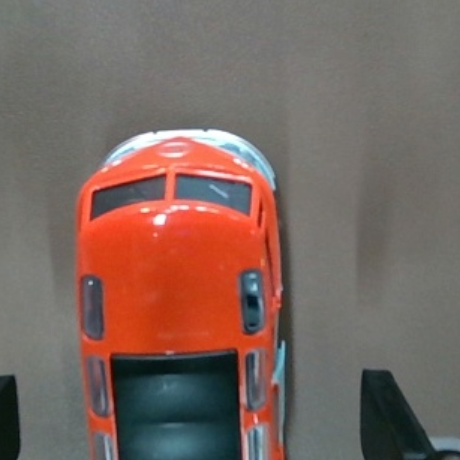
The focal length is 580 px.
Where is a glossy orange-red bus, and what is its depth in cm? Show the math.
Pixel: (180, 256)
Edges: (80, 324), (276, 324)
Size in pixels = 276 - 80 = 196 px
Actual size ≈ 4.4 cm
Depth = focal length × actual size / size in pixels = 580 × 4.4 / 196 = 13.0 cm
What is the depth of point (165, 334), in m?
0.124
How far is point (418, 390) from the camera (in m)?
0.182
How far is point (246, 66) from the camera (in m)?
0.168
